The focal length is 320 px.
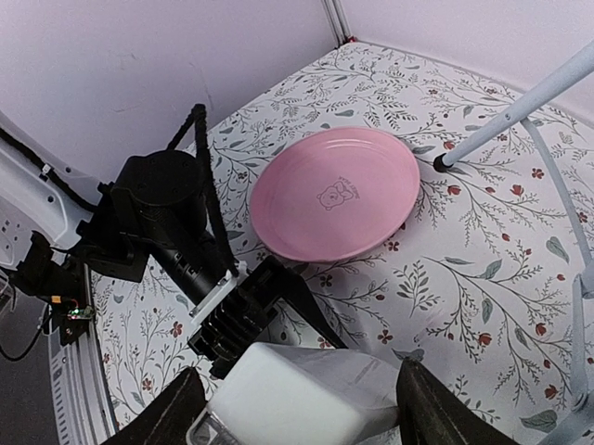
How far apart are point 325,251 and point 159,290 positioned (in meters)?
0.227

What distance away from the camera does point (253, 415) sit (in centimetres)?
7.4

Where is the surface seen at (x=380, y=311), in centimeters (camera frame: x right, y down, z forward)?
(7.5, 8.2, 27.3)

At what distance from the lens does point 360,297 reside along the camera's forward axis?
0.945 ft

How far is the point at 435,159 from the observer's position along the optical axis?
0.331m

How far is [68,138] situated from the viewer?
0.499 meters

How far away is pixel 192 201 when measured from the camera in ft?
0.697

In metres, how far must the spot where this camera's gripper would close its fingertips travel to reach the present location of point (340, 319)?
0.196

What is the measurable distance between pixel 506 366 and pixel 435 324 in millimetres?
74

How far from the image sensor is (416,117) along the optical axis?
408mm

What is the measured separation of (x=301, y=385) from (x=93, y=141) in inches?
25.59

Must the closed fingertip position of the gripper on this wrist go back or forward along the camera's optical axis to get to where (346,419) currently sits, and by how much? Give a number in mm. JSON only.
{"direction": "back", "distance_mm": 28}

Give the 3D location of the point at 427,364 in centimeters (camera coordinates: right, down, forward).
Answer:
(10.7, 11.9, 22.9)

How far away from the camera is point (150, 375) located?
30.8 centimetres

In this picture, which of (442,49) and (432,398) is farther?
(442,49)

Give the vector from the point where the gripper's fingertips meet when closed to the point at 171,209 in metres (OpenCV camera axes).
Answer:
(-0.088, -0.060, 0.111)

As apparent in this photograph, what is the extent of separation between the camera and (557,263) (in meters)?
0.227

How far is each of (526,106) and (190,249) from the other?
263 millimetres

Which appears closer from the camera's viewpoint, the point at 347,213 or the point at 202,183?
the point at 202,183

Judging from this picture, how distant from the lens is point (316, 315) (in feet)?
0.776

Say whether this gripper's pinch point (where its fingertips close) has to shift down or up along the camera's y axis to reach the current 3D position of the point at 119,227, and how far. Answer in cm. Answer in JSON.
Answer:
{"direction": "up", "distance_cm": 4.6}

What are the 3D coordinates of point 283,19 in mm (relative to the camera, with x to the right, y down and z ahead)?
(-32, -445, 600)

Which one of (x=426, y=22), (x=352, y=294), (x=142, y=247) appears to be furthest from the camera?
(x=426, y=22)

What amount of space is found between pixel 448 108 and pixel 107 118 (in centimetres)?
60.9

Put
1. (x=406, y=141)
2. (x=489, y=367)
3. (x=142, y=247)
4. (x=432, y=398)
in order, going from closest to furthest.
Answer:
(x=432, y=398)
(x=489, y=367)
(x=142, y=247)
(x=406, y=141)

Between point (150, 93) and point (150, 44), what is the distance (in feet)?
0.330

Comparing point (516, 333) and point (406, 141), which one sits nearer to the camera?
point (516, 333)
